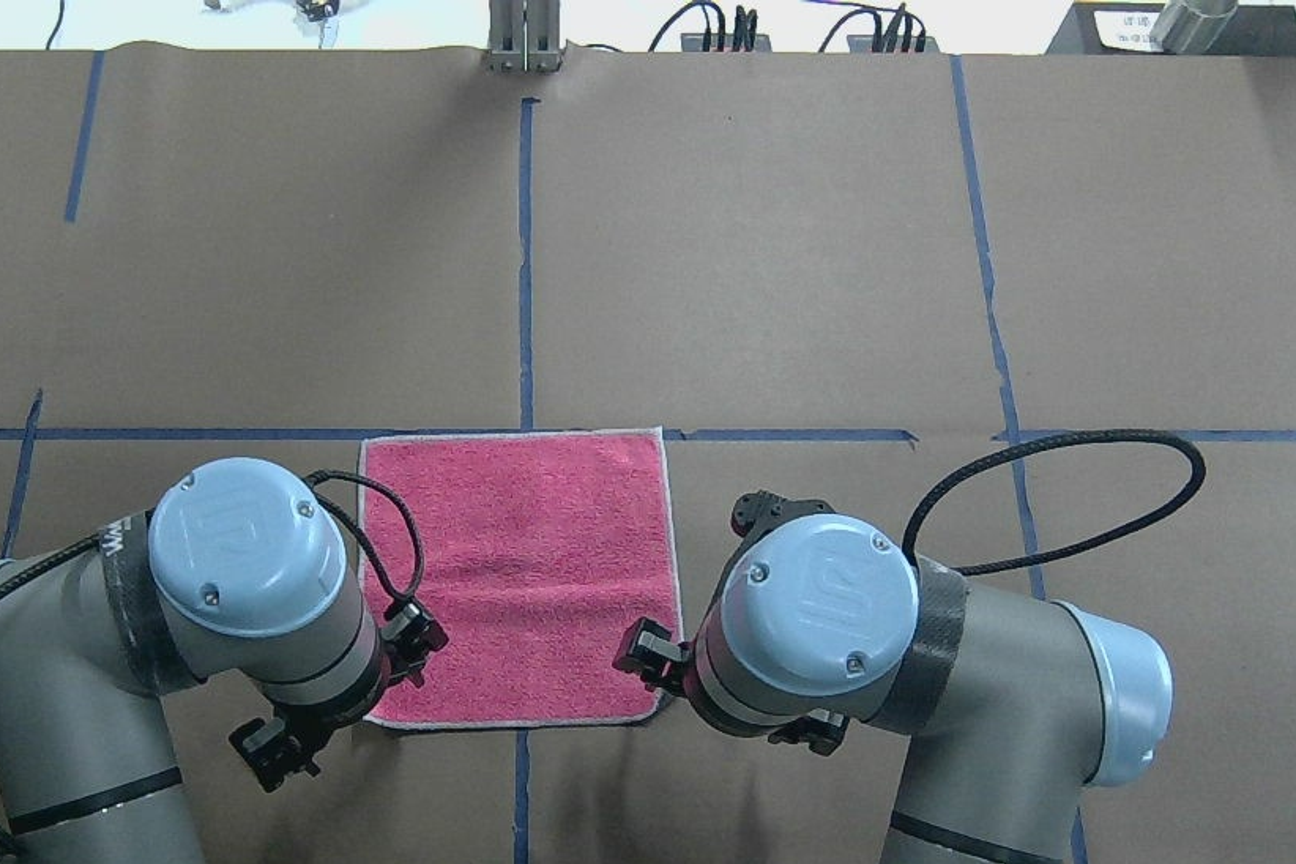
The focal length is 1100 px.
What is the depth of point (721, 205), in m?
0.979
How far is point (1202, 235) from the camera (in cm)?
97.7
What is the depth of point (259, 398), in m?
0.903
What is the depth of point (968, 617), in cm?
47.9
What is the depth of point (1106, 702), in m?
0.468
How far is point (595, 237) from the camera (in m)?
0.970
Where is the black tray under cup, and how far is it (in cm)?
(1090, 29), 110.2 cm
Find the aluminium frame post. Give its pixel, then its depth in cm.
(522, 35), 98.9 cm
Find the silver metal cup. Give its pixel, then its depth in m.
(1184, 27), 1.073 m
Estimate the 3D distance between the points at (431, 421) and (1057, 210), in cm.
58.8
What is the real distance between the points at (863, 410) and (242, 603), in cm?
60.5
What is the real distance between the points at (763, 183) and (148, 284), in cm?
54.5
